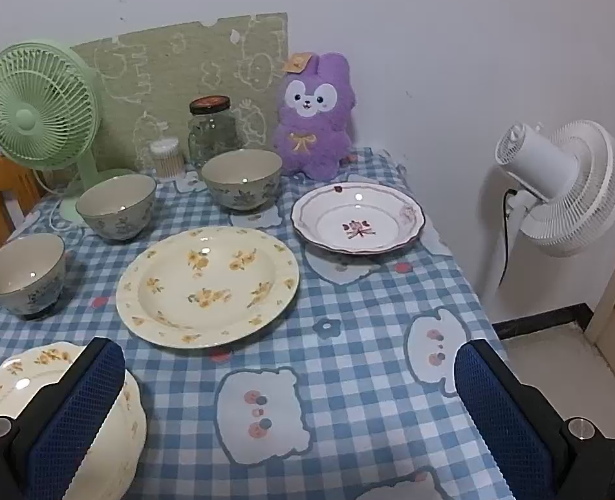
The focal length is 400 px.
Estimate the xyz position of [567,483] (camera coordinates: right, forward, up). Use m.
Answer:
(0.049, 0.053, -0.044)

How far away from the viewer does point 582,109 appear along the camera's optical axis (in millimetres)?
766

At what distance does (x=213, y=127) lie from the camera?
636 millimetres

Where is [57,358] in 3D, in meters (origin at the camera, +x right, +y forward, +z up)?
(-0.251, 0.336, -0.114)

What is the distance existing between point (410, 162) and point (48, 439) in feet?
2.711

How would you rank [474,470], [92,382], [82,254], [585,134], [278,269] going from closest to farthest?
1. [92,382]
2. [474,470]
3. [278,269]
4. [82,254]
5. [585,134]

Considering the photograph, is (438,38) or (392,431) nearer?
(392,431)

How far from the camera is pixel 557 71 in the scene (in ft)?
2.321

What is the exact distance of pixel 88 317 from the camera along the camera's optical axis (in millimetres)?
422

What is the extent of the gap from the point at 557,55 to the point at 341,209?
64.2 centimetres

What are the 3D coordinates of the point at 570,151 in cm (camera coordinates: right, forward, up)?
(52.3, 64.7, 18.7)

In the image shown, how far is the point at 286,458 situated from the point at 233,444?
0.046m

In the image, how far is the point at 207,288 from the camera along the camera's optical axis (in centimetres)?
45.6

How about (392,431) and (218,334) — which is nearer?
(392,431)

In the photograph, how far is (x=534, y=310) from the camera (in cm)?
119.0

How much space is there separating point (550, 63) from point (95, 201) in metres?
0.945

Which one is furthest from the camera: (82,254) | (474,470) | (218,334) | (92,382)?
(82,254)

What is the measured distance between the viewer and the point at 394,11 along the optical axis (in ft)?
2.049

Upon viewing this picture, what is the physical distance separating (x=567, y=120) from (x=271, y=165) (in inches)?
28.91

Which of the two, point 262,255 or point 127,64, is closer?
point 262,255

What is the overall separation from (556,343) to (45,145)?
1.546 meters

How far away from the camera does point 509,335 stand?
124.1 cm

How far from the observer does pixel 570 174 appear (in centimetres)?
62.6
